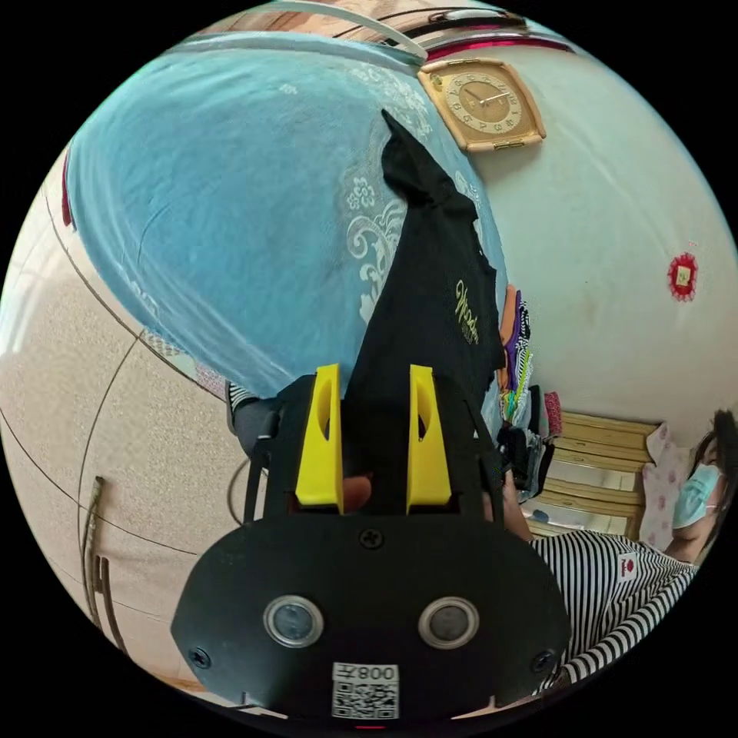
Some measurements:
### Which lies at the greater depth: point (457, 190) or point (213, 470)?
point (213, 470)

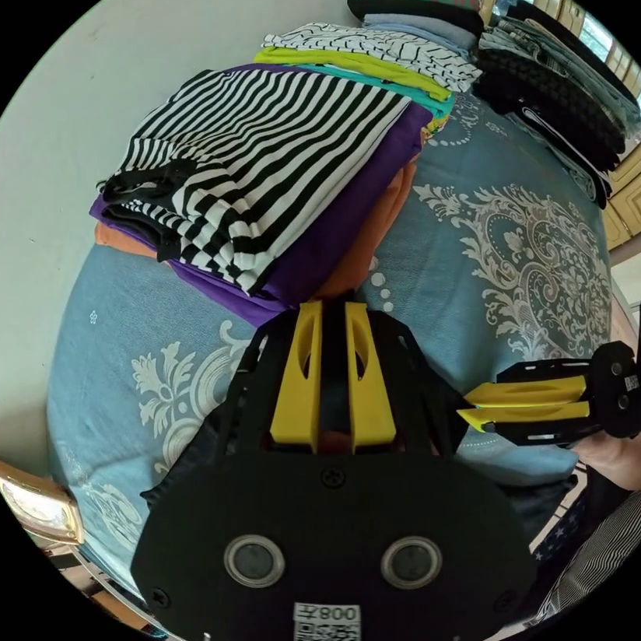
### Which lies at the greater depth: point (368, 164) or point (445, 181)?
point (445, 181)

